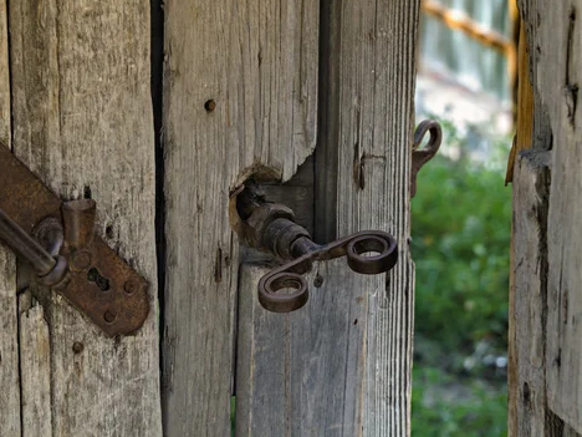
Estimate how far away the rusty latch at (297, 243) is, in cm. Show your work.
Opposite edges: (234, 195), (397, 258)
Physical size ≈ 11.7 cm
Apparent size = √((397 − 234)² + (258 − 195)²) = 175 px
Focal length ≈ 1980 px
Depth = focal length × physical size / apparent size = 1980 × 11.7 / 175 = 132.4 cm
